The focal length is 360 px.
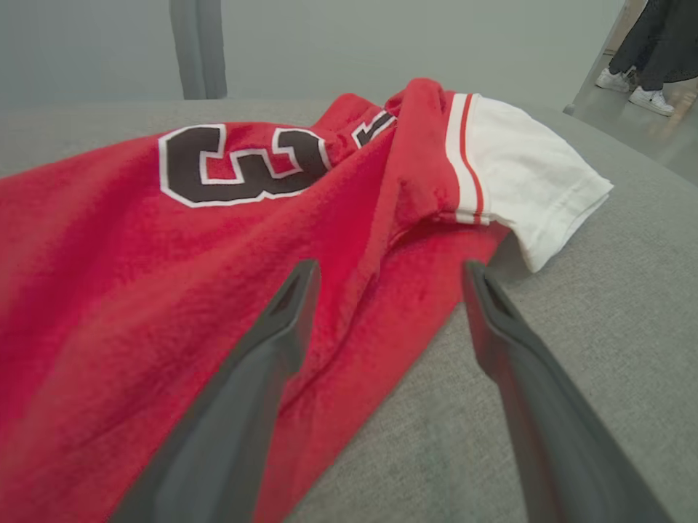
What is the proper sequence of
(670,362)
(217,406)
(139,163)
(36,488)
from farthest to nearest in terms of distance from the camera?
(670,362) > (139,163) > (36,488) > (217,406)

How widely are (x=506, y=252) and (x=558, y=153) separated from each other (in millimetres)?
75

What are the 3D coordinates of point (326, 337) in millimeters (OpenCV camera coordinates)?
(-8, 29, 136)

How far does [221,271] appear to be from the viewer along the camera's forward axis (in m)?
0.127

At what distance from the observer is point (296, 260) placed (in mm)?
142

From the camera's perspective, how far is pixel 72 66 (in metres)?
0.506

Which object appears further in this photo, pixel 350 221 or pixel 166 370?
pixel 350 221

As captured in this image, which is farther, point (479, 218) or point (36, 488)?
point (479, 218)

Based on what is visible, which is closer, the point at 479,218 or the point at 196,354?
the point at 196,354

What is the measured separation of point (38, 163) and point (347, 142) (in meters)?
0.191

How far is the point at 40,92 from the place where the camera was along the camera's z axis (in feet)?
1.678

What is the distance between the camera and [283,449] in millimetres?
119

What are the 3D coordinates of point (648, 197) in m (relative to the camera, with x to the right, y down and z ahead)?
(0.294, -0.062, 0.319)

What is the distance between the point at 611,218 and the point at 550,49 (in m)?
0.805

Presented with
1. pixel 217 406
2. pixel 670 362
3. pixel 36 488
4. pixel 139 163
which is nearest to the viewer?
pixel 217 406

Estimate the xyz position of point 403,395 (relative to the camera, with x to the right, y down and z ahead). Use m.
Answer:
(0.023, 0.055, 0.146)

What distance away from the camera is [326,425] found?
126 millimetres

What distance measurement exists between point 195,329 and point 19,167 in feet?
0.621

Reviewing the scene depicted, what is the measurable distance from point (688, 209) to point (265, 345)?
438 mm

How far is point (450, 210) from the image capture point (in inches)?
6.68

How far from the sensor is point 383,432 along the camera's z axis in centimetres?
13.6

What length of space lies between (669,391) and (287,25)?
684 mm

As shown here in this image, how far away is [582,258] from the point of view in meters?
0.227
